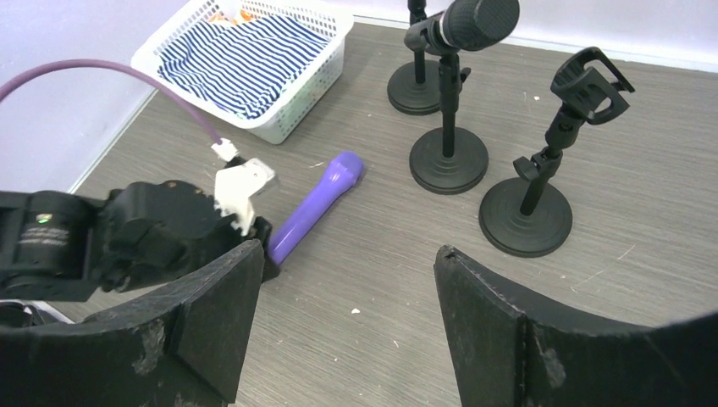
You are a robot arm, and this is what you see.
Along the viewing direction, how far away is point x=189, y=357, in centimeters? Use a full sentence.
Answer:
The estimated depth of point x=189, y=357 from the camera is 8.6 centimeters.
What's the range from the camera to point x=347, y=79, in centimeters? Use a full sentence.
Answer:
From the lens, point x=347, y=79 is about 65.9 centimeters away.
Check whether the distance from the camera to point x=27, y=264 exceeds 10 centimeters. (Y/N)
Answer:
Y.
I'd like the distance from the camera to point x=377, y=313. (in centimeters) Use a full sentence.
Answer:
Along the camera's viewing axis, point x=377, y=313 is 46.4 centimeters out.
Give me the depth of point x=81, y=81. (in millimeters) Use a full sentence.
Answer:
In this image, the depth of point x=81, y=81 is roughly 704 millimeters.
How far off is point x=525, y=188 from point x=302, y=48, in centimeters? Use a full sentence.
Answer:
The segment joining point x=302, y=48 and point x=525, y=188 has a length of 41.3 centimeters.
